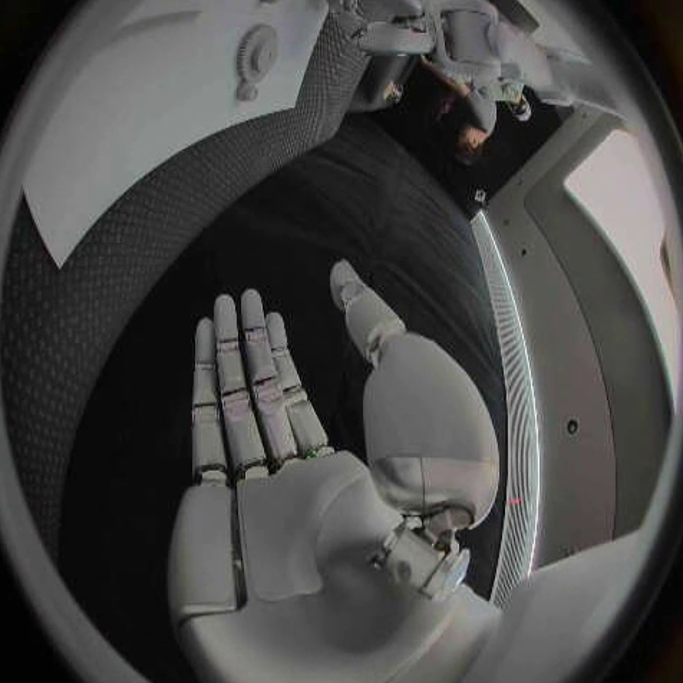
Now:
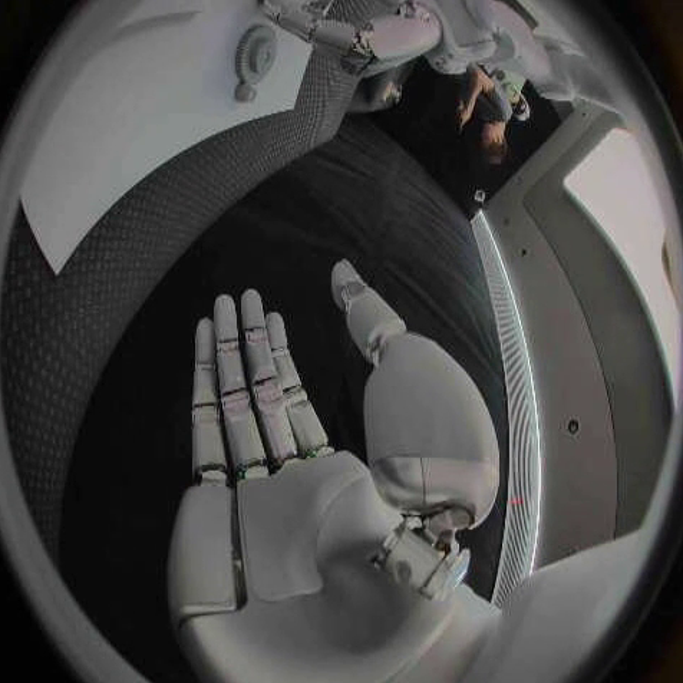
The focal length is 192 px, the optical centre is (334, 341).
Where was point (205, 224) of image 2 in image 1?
[206, 222]
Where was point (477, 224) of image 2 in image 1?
[477, 224]
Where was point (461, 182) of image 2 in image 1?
[461, 182]
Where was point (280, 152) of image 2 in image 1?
[281, 151]
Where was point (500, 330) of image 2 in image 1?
[500, 332]
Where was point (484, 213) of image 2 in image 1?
[484, 213]
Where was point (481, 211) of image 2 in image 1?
[481, 211]
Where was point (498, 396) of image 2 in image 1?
[498, 397]
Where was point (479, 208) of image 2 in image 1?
[480, 208]
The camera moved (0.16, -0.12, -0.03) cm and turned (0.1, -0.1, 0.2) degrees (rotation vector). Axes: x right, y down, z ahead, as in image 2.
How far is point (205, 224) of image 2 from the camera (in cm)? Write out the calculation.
Same point in image 1: (206, 222)
Lens distortion: too large to triangulate
Depth: about 22.7 cm
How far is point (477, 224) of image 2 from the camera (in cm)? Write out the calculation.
Same point in image 1: (477, 224)
Lens distortion: too large to triangulate
Depth: about 218.5 cm
